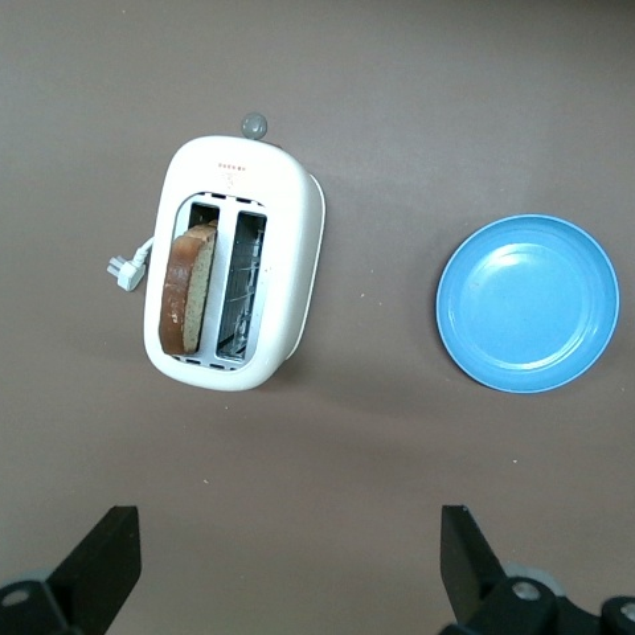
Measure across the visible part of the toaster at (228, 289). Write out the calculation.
True size ≈ 21.7 cm
Edge pixels: (212, 388), (253, 140)
Apparent size = √((253 − 212)² + (388 − 140)²) = 251 px
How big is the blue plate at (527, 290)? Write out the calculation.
True size ≈ 19.7 cm
Edge pixels: (437, 303), (618, 303)
Apparent size = 618 − 437 = 181 px
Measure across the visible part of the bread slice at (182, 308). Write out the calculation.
True size ≈ 10.4 cm
Edge pixels: (175, 353), (195, 227)
Apparent size = √((195 − 175)² + (353 − 227)²) = 128 px
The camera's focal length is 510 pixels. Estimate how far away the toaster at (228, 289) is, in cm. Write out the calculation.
Depth = focal length × true size / apparent size = 510 × 21.7 / 251 = 44.1 cm
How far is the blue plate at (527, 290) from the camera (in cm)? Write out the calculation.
Depth = focal length × true size / apparent size = 510 × 19.7 / 181 = 55.5 cm
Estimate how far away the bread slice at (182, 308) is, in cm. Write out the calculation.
Depth = focal length × true size / apparent size = 510 × 10.4 / 128 = 41.4 cm
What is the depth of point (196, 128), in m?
0.585
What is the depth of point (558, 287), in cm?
57.0
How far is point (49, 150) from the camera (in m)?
0.601
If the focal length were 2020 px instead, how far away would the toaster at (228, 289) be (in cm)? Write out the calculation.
Depth = focal length × true size / apparent size = 2020 × 21.7 / 251 = 174.6 cm
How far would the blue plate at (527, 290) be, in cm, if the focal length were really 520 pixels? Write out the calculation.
Depth = focal length × true size / apparent size = 520 × 19.7 / 181 = 56.6 cm
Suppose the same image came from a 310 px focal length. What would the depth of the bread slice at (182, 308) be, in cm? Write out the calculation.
Depth = focal length × true size / apparent size = 310 × 10.4 / 128 = 25.2 cm
